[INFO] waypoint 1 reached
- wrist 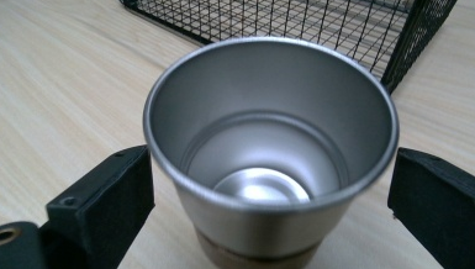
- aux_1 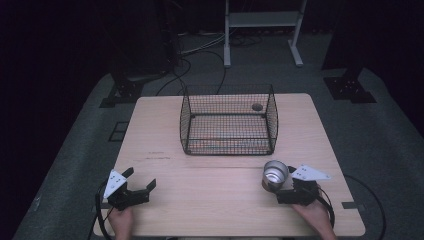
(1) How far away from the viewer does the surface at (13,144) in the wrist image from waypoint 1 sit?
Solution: 186 mm.
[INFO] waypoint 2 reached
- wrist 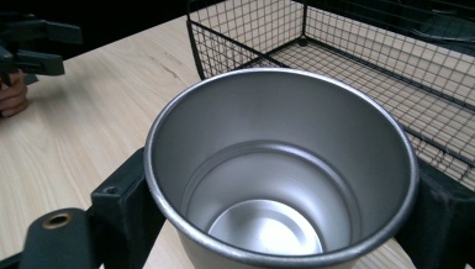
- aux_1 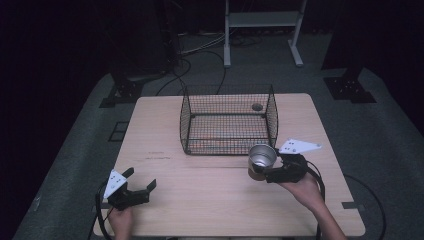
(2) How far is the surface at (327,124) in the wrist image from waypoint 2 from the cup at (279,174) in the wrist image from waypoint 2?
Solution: 39 mm.
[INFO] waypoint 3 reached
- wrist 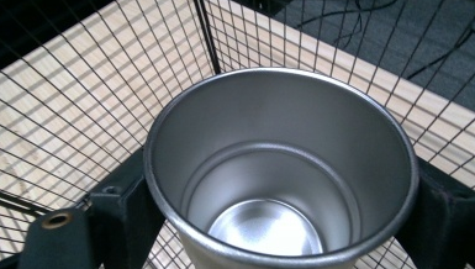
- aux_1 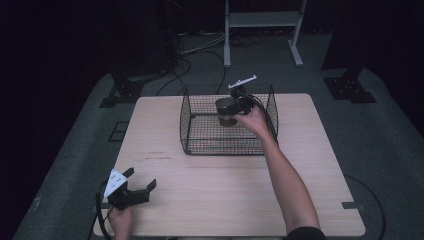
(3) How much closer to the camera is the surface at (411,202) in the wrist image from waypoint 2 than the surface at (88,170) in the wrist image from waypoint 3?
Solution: 206 mm.
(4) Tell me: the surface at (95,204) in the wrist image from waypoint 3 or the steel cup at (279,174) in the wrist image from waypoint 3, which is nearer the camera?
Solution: The surface at (95,204) in the wrist image from waypoint 3.
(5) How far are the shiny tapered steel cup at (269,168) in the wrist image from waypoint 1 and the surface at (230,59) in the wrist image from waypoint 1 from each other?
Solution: 69 mm.
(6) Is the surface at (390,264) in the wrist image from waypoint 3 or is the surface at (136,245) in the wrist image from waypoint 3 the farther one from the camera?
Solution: The surface at (390,264) in the wrist image from waypoint 3.
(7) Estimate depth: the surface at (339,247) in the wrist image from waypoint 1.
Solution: 137 mm.
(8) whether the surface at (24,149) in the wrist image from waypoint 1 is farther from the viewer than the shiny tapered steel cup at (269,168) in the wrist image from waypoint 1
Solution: Yep.
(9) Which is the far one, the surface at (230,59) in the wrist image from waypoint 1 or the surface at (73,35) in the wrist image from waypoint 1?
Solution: The surface at (73,35) in the wrist image from waypoint 1.
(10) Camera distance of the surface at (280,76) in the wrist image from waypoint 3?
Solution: 101 mm.
